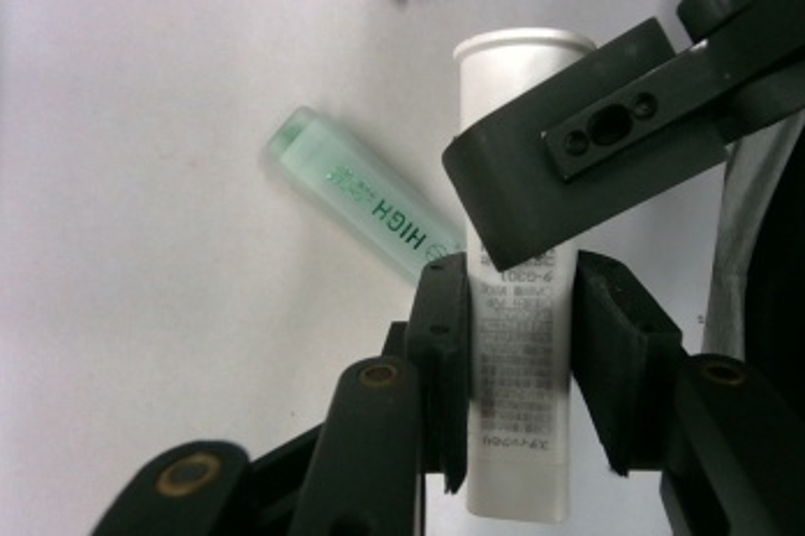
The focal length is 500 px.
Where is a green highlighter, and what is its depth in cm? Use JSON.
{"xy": [336, 172], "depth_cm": 15.9}
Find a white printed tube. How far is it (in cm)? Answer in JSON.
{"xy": [507, 58], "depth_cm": 7.9}
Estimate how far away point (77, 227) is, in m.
0.17
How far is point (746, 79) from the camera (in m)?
0.06
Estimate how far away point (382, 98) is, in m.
0.17
